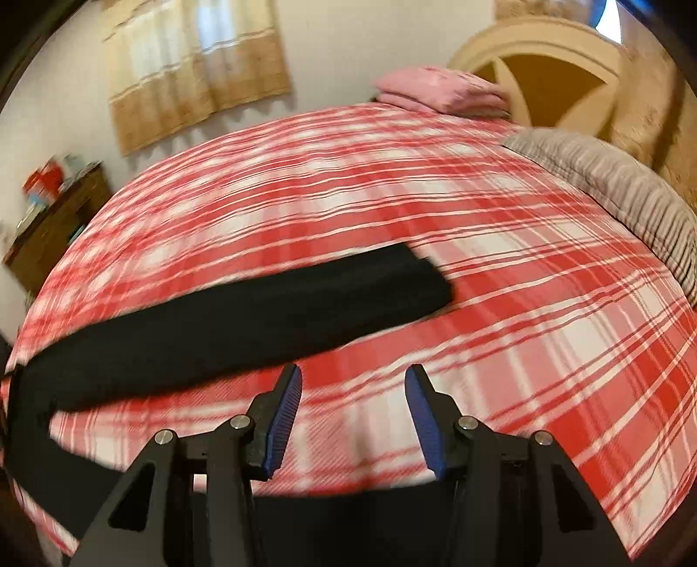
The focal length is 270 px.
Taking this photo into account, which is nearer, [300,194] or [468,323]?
[468,323]

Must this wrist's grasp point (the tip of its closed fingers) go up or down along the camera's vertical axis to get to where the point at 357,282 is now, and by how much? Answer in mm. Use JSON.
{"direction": "up", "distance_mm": 54}

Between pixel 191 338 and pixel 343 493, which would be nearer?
pixel 343 493

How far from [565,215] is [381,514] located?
47.1 centimetres

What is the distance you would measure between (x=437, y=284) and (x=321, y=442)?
159 mm

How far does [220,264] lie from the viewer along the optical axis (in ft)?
1.062

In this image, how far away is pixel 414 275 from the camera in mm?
238

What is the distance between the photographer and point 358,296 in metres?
0.240

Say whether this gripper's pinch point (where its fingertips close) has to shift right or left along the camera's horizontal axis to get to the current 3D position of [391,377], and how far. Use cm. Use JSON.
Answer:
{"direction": "right", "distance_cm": 2.8}

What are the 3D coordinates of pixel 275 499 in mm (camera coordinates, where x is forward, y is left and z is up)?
(136, 49, -131)

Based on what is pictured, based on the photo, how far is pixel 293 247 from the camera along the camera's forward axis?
0.325 metres

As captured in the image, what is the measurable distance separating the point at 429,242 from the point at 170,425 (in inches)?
13.18

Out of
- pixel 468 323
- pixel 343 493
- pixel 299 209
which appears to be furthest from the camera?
pixel 299 209

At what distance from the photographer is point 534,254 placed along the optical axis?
259 millimetres

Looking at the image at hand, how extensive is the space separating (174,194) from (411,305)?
27.11 inches

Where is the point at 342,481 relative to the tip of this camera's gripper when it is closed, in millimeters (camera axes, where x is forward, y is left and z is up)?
(12, 6, -77)

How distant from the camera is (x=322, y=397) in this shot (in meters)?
0.186

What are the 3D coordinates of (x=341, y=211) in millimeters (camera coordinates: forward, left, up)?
(368, 12, 127)

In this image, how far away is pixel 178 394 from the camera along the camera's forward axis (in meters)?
0.203

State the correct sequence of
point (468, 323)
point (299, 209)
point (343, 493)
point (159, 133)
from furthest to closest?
point (159, 133) → point (299, 209) → point (468, 323) → point (343, 493)

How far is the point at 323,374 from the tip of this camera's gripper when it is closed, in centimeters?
7.7

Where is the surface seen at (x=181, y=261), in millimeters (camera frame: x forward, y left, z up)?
(347, 254, 60)

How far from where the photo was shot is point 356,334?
0.728 feet

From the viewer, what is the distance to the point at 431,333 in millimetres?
205

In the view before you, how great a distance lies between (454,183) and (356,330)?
0.332 m

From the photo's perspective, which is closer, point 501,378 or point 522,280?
point 501,378

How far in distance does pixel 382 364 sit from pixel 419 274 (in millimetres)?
92
